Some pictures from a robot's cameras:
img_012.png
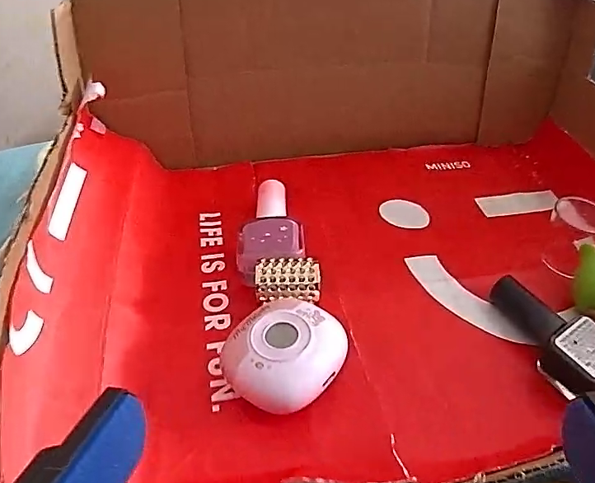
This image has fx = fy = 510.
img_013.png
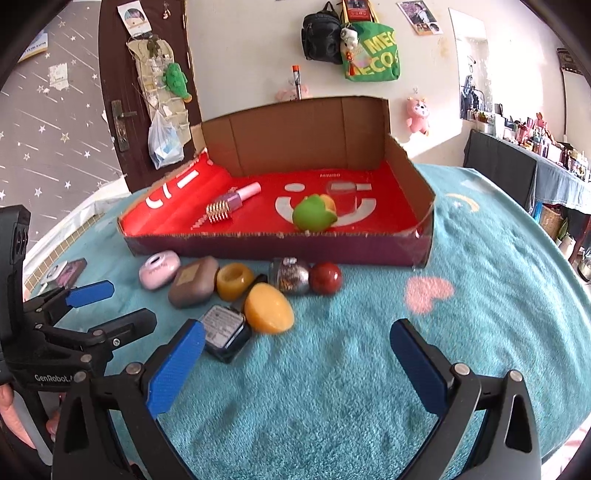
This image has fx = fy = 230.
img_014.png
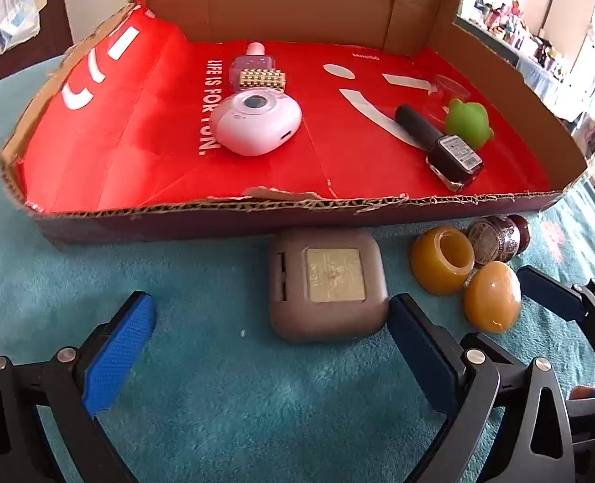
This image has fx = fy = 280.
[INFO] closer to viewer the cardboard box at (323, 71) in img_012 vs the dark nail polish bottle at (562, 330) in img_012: The dark nail polish bottle.
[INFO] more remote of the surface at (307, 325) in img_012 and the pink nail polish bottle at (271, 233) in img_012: The pink nail polish bottle at (271, 233) in img_012.
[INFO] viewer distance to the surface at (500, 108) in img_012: 362 mm.
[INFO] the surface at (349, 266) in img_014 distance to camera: 112 mm.
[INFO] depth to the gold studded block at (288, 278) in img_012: 235 mm.
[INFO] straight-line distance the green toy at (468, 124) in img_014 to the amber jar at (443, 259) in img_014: 133 mm.
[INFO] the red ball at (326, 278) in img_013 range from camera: 169 mm.
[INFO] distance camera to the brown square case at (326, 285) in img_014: 107 mm.
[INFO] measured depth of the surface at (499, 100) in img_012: 358 mm.
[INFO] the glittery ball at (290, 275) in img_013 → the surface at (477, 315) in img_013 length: 158 mm.
